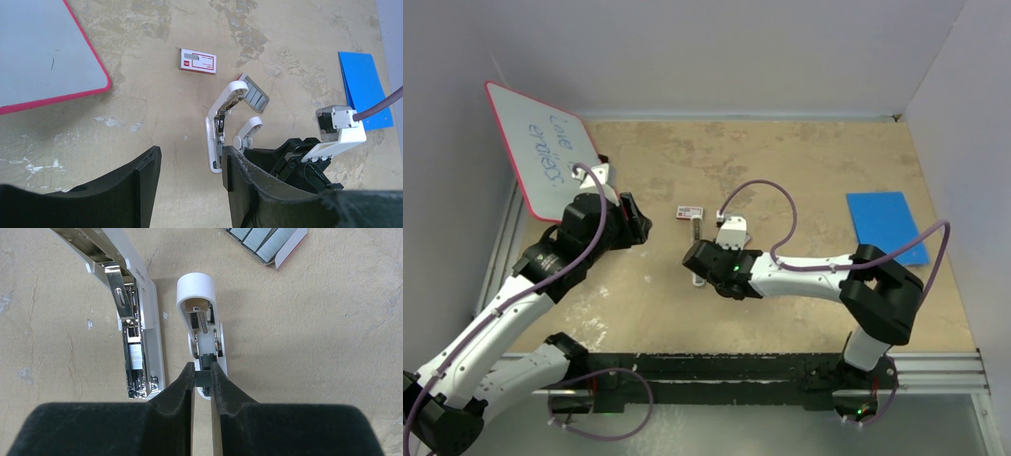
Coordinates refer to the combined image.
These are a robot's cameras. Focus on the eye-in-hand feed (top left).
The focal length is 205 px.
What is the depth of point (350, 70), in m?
0.567
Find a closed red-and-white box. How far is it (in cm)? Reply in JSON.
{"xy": [198, 61], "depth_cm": 37.2}
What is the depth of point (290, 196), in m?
0.062
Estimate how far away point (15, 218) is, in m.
0.036
